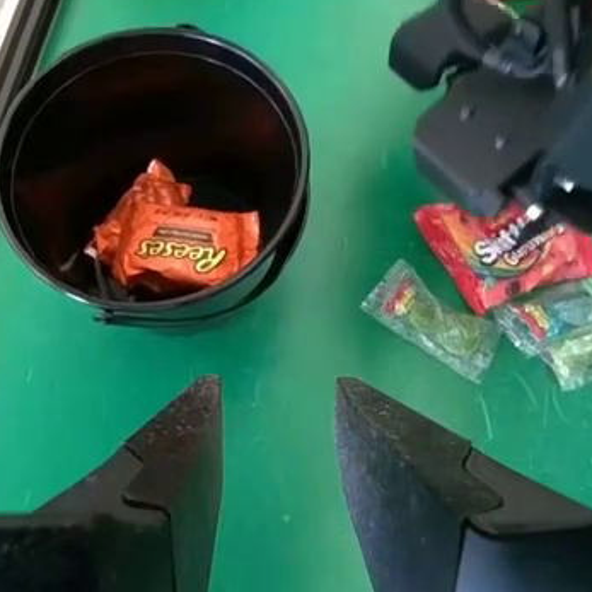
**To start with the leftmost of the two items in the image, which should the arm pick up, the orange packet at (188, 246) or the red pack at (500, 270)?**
the orange packet

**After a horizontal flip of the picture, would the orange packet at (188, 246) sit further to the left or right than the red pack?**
right

